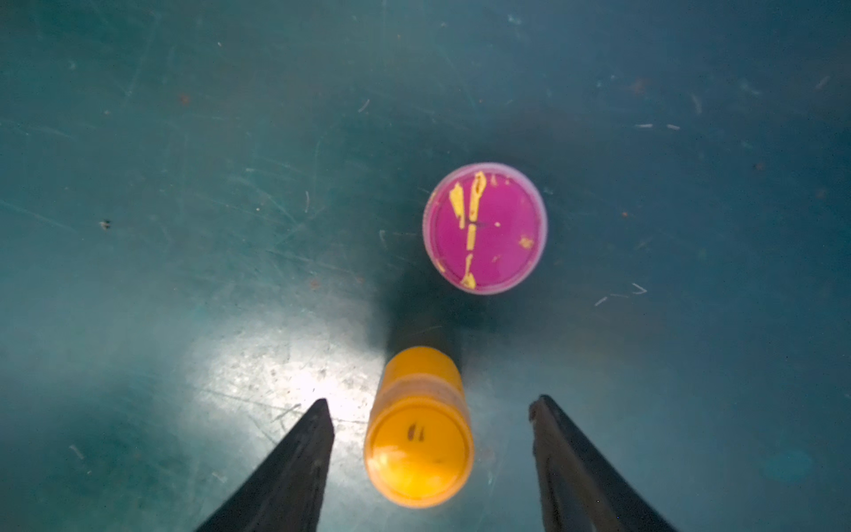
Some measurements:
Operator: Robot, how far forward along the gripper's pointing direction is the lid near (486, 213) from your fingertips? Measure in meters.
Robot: About 0.014 meters
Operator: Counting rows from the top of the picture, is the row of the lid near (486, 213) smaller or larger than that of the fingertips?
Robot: Smaller
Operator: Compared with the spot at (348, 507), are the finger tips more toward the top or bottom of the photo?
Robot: Top
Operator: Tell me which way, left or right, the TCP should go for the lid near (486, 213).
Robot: Right
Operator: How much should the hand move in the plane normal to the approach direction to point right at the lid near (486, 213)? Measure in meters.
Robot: Right: 0.015 meters; up: 0.060 meters
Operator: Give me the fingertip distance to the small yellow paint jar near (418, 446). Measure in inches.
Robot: About 0.4 inches
